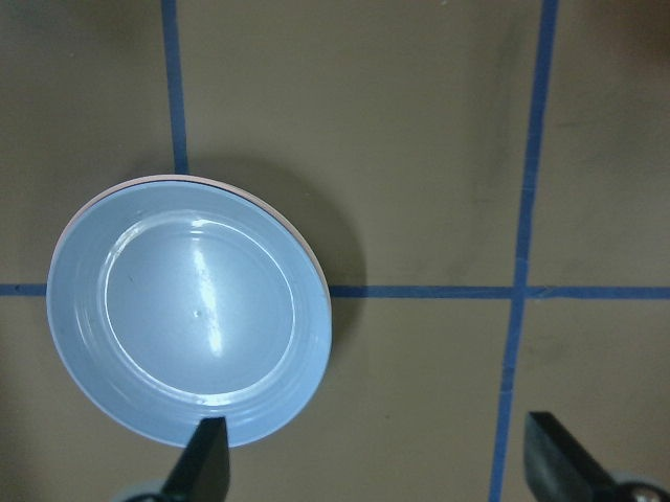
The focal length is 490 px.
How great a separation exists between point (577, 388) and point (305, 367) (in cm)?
21.2

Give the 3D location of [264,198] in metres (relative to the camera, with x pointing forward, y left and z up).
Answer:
(0.348, 0.052, 0.039)

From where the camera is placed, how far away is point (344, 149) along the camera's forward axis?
0.334 metres

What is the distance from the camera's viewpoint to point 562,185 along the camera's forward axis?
0.334 meters

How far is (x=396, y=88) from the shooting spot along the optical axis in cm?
32.1

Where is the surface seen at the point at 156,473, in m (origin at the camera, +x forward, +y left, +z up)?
(0.420, 0.156, -0.191)

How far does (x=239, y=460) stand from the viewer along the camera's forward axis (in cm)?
41.2

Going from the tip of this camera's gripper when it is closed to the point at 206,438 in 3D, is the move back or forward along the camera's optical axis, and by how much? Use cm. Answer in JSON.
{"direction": "back", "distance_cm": 3.0}

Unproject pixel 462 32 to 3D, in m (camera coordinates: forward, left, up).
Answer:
(0.309, -0.080, 0.140)

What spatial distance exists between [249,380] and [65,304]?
0.144m

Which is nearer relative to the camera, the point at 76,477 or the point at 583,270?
the point at 583,270

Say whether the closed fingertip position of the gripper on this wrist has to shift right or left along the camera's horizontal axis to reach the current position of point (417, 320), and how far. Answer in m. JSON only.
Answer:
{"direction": "right", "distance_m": 0.049}

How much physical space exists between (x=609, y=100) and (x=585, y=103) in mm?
15

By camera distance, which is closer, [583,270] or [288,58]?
[288,58]

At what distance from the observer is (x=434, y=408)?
0.388 meters

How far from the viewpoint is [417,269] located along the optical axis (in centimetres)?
35.7

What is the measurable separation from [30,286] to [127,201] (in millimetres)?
129

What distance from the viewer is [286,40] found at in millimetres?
316

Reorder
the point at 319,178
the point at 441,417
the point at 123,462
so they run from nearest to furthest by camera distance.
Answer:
the point at 319,178
the point at 441,417
the point at 123,462

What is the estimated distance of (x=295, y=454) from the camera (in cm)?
40.7

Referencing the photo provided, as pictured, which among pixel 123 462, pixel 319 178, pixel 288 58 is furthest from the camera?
pixel 123 462

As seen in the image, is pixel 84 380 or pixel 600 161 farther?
pixel 84 380

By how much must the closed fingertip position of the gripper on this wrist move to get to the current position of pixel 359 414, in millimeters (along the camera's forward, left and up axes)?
(233, -7, -74)

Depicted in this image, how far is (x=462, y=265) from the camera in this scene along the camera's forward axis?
1.161 ft

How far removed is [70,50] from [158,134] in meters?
0.078

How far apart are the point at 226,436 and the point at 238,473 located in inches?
12.06

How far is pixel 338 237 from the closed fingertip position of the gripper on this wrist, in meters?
0.205
